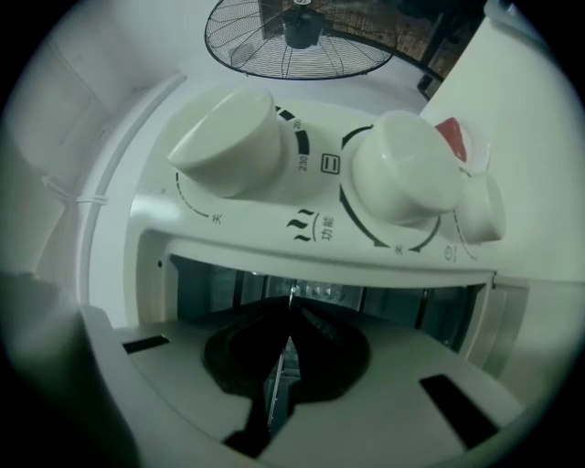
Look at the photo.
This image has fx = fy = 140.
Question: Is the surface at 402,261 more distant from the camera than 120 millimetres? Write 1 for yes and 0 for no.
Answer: 0

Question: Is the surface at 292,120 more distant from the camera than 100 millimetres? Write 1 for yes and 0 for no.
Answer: 0

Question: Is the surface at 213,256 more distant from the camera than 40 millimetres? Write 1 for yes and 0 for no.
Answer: 1

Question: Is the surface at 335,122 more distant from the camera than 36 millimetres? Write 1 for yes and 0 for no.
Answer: 1

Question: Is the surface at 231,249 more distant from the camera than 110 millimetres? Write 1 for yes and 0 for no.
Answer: 0

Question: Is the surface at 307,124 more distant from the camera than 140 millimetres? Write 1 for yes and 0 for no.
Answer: 0

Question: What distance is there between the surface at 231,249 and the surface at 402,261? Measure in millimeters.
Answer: 91 millimetres.

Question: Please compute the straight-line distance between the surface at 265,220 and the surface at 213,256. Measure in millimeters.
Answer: 38 millimetres.

